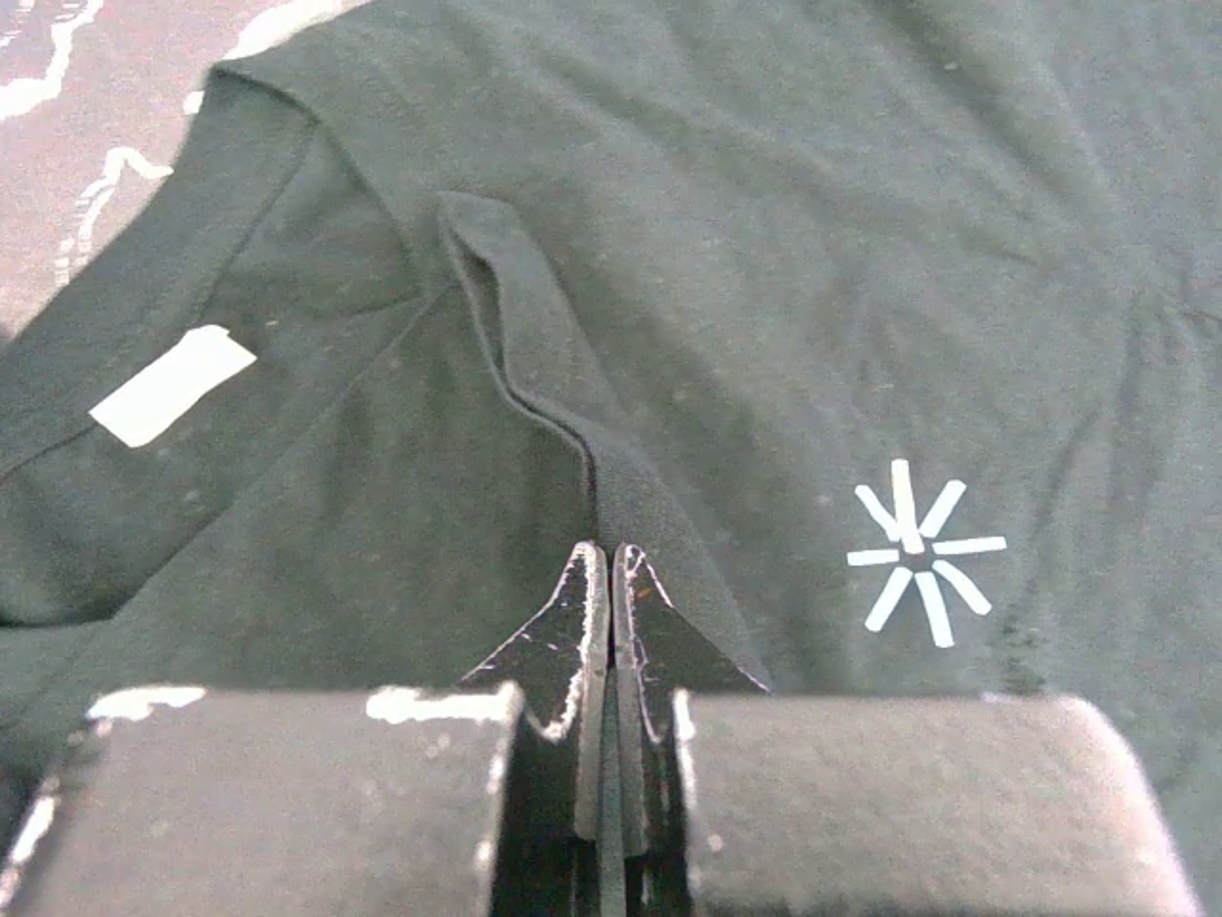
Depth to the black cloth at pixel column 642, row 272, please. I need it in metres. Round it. 0.21 metres.
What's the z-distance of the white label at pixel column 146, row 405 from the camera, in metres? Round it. 0.18 metres.
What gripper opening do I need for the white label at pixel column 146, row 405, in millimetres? 13 millimetres.
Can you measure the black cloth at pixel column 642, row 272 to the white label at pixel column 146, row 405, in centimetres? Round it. 13 centimetres.
